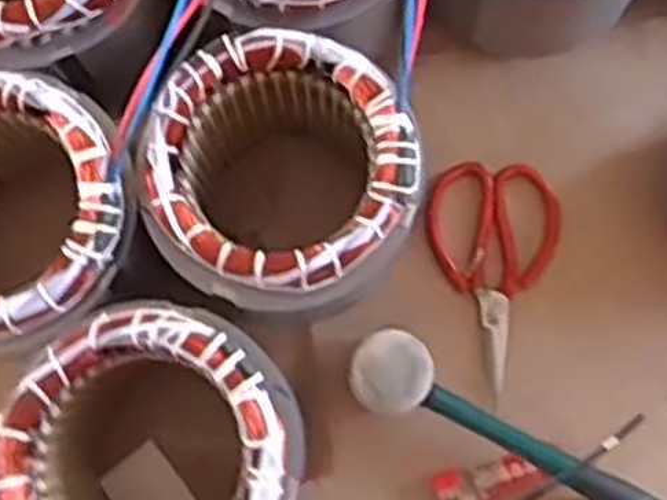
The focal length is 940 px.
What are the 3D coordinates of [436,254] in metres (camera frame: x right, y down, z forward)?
(0.069, 0.001, 0.633)

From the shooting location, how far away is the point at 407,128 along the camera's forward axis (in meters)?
0.49

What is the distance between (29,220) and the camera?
2.076 feet

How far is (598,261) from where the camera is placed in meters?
0.62

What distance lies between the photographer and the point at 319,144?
24.09 inches

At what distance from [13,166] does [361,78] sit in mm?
264

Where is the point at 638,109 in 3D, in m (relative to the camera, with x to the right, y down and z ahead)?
(0.216, -0.101, 0.655)

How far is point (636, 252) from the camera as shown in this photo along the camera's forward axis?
61.9cm

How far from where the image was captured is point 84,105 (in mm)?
510

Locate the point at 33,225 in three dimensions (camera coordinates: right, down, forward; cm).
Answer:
(-20.2, -1.9, 63.4)

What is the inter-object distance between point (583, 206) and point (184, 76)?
0.29 m

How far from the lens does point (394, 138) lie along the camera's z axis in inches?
19.24

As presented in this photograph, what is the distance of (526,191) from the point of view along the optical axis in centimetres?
63.8

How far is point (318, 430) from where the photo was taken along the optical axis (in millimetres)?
601
